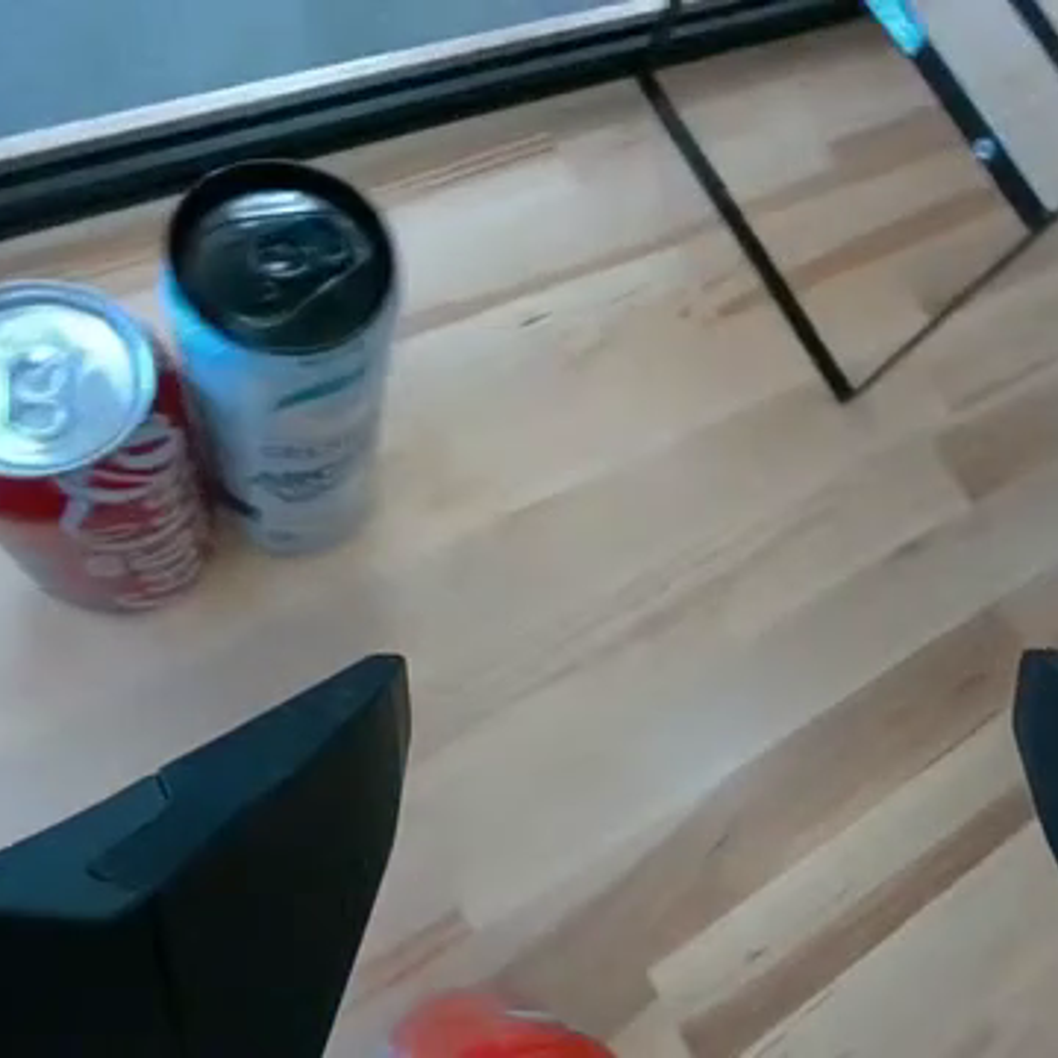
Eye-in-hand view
Once the picture is given a quarter turn to the left, is the canned beverage @ (x=45, y=398) positioned lower or higher than the tall can @ (x=280, y=248)? Format: JSON
=> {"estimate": "lower"}
Which would be the incorrect pick if the instruction was 'take the one on the right in this view', the tall can @ (x=280, y=248) or the canned beverage @ (x=45, y=398)? Format: JSON
=> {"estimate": "the canned beverage"}
